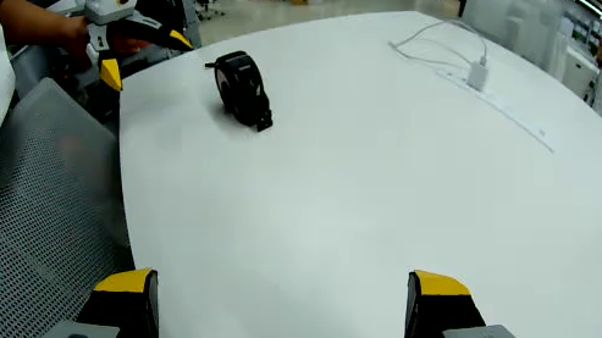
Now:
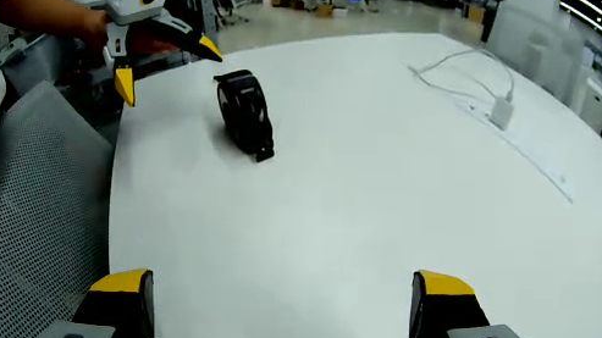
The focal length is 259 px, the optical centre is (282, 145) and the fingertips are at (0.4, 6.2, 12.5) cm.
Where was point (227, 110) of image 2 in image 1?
[226, 88]
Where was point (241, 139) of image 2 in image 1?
[240, 113]
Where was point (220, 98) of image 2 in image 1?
[218, 78]
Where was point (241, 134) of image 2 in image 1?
[239, 109]
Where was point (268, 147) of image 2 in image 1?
[266, 117]
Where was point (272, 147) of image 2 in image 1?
[271, 117]
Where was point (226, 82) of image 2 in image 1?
[224, 62]
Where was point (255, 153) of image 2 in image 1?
[255, 124]
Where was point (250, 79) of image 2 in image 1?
[246, 58]
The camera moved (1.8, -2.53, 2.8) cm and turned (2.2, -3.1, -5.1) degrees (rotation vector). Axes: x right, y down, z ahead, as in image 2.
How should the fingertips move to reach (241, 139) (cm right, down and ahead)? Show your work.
Match in image 1: (240, 113)
Lens distortion: small
With the camera's turn undone = (240, 113) rotated by (-2.2, 3.1, 5.1) degrees = (257, 120)
Parallax in y = 120 − 139 = -19 px
Pixels from centre = 120 − 145 = -25 px
Depth = (focal length × move down − pixels from centre × move ahead) ÷ parallax = (259 × (-2.53) − (-25) × 2.8) ÷ (-19) = (-655.27 − (-70)) ÷ (-19) = -585.27 ÷ (-19) = 30.8 cm
Right of the camera ≈ -5.0 cm
Down from the camera ≈ -0.8 cm
Offset = (right, down, depth) − fingertips = (-5.0, -0.8, 30.8) − (0.4, 6.2, 12.5) = (-5.4, -7.0, 18.3) cm
Between the fingers? no
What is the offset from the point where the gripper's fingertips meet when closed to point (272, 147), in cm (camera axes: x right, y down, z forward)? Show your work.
Match in image 1: (271, 117)
Lens distortion: small
With the camera's turn undone = (271, 117) rotated by (-2.2, 3.1, 5.1) degrees = (287, 127)
Parallax in y = 127 − 147 = -20 px
Pixels from centre = 127 − 145 = -18 px
Depth = (focal length × move down − pixels from centre × move ahead) ÷ parallax = (259 × (-2.53) − (-18) × 2.8) ÷ (-20) = (-655.27 − (-50.4)) ÷ (-20) = -604.87 ÷ (-20) = 30.2 cm
Right of the camera = (x − centre x) × depth ÷ focal length = (272 − 282) × 30.2 ÷ 259 = -1.2 cm
Down from the camera = (y − centre y) × depth ÷ focal length = (147 − 145) × 30.2 ÷ 259 = 0.2 cm
Offset = (right, down, depth) − fingertips = (-1.2, 0.2, 30.2) − (0.4, 6.2, 12.5) = (-1.6, -6.0, 17.7) cm
Between the fingers? no
